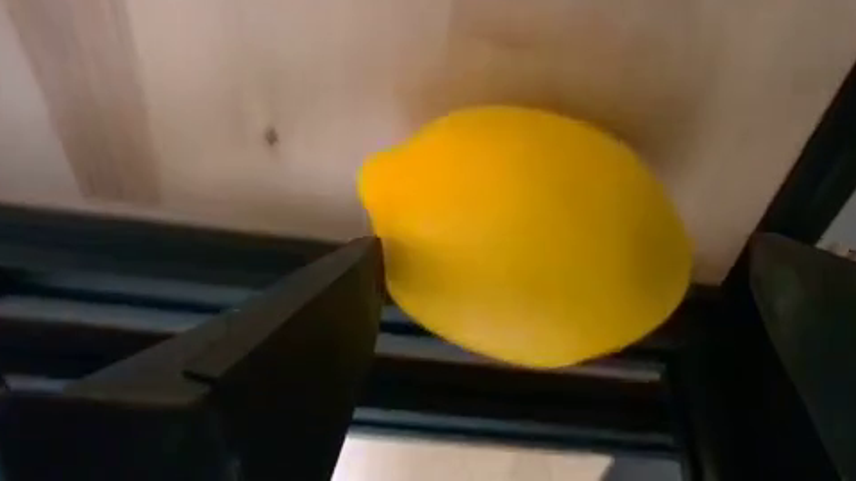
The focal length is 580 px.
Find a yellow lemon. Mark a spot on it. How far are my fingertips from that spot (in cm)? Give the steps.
Where the fingertips would meet: pixel (563, 266), depth ~ 11.0 cm
Yellow lemon: pixel (528, 222), depth ~ 11.1 cm
Ahead = object depth - fingertip depth = 11.1 - 11.0 = 0.1 cm
Right of the fingertips ~ -0.7 cm
Down from the fingertips ~ -0.8 cm
Total distance = sqrt(ahead**2 + right**2 + down**2) = sqrt(0.1**2 + (-0.7)**2 + (-0.8)**2) = 1.1 cm
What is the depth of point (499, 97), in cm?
13.6
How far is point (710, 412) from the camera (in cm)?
15.4
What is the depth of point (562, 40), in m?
0.127
